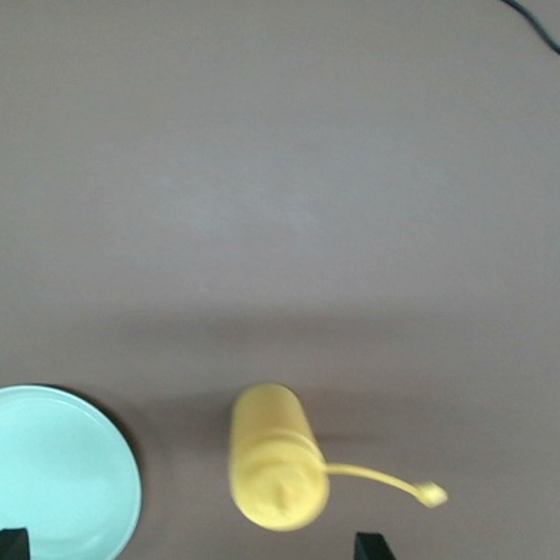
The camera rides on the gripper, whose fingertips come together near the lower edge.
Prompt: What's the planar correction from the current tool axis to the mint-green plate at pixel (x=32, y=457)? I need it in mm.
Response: left by 180, then down by 91

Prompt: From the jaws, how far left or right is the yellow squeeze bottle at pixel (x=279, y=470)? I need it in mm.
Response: right by 42

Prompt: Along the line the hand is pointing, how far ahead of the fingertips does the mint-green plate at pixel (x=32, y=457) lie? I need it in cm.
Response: 36.2

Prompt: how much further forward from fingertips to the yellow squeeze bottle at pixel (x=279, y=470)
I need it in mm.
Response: 186

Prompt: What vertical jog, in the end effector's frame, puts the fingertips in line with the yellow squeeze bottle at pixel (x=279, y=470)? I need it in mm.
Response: down by 42

